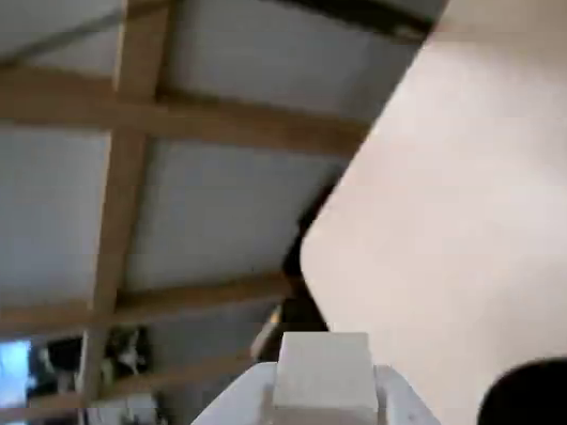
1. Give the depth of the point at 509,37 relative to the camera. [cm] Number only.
29.0
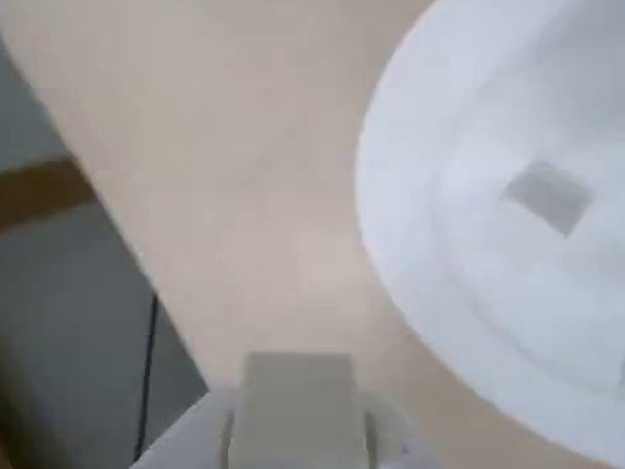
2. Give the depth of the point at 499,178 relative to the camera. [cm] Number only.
16.2
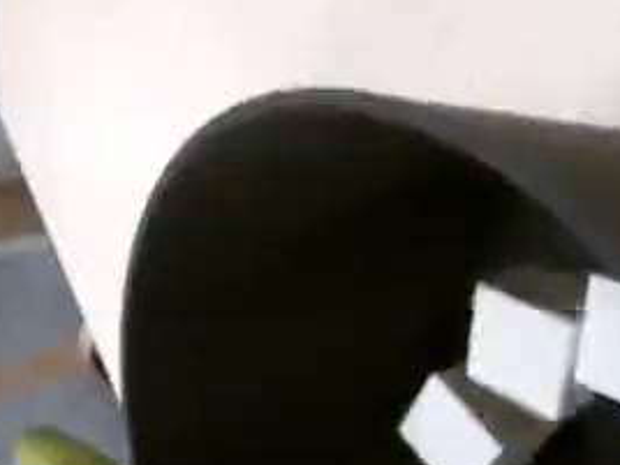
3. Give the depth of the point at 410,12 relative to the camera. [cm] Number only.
21.6
